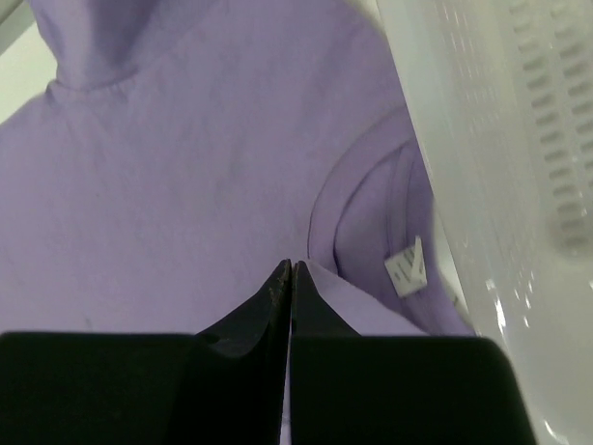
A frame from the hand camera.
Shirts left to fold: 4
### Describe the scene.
A lavender garment, apparently a t-shirt, lies spread on a pale surface with its neckline and label visible. A whitish plastic container with slots stands along the right side. Dark gripper parts fill the bottom of the view.

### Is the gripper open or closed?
It looks closed.

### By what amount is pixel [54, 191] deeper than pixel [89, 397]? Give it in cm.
30.2 cm

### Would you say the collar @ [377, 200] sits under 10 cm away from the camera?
No

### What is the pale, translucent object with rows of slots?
It looks like a plastic basket or bin.

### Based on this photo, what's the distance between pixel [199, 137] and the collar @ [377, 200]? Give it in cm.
13.1 cm

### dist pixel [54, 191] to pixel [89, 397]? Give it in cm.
36.1 cm

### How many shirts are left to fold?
4 shirts

